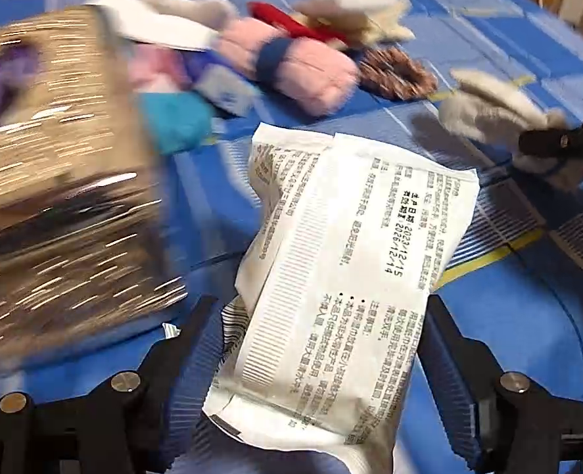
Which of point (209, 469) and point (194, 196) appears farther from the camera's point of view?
point (194, 196)

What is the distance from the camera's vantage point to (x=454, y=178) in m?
0.12

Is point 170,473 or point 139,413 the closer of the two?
point 139,413

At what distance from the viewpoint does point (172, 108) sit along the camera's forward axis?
0.774 ft

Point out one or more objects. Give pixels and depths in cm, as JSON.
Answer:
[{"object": "glove", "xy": [497, 116], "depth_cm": 23.2}, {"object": "glittery gold basket", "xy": [24, 183], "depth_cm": 10.9}, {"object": "white printed packet", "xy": [346, 281], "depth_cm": 11.5}]

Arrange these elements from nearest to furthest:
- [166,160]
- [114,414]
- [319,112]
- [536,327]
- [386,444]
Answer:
1. [114,414]
2. [386,444]
3. [536,327]
4. [166,160]
5. [319,112]

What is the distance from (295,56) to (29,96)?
196 mm

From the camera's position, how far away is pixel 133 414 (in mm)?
72

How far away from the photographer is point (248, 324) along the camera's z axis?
0.384 ft

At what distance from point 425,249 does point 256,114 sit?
0.21 metres

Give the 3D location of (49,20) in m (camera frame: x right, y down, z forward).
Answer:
(-0.139, -0.116, 0.174)

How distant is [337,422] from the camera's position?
10.8cm

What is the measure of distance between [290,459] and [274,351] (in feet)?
0.23

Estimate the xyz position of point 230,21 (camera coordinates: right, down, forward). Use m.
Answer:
(-0.053, -0.176, 0.298)

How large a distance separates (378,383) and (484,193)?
194 mm

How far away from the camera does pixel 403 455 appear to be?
0.16 metres

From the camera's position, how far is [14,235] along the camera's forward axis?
0.11m

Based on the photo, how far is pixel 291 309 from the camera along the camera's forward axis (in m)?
0.12
